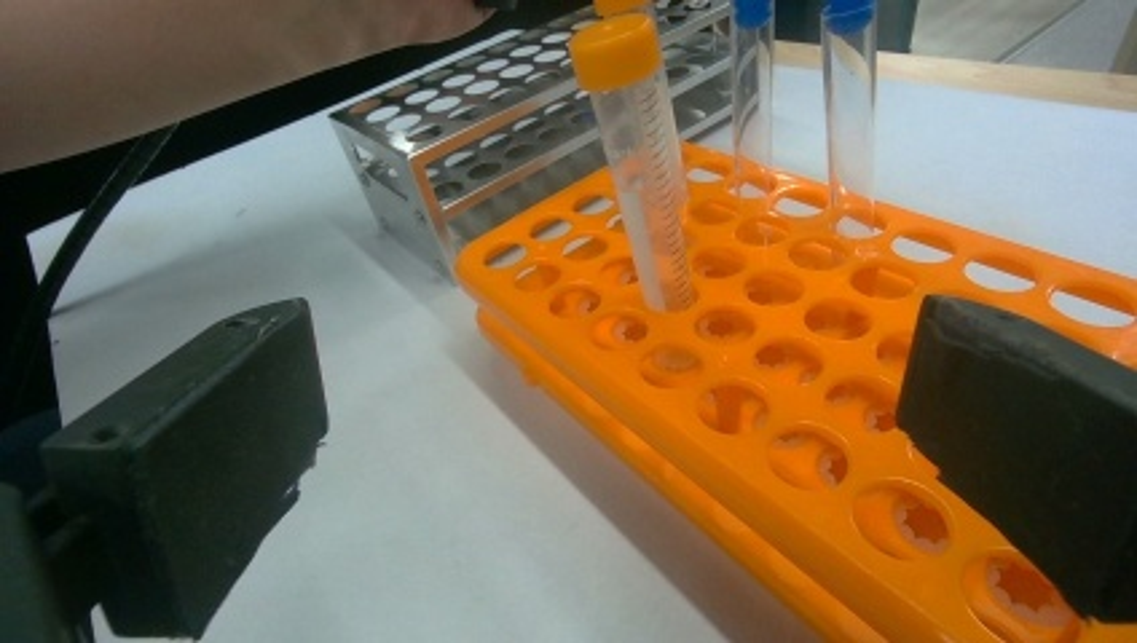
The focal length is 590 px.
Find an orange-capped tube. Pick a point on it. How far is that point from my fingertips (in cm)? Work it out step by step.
Where the fingertips would meet: pixel (613, 355), depth ≈ 11.2 cm
Orange-capped tube: pixel (644, 175), depth ≈ 15.5 cm
Forward = object depth - fingertip depth = 15.5 - 11.2 = 4.3 cm
Right of the fingertips ≈ 1.2 cm
Down from the fingertips ≈ -4.5 cm
Straight-line distance = √(forward² + right² + down²) = √(4.3² + 1.2² + (-4.5)²) = 6.3 cm
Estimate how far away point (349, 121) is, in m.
0.305
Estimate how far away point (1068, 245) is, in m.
0.240
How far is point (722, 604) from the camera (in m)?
0.162
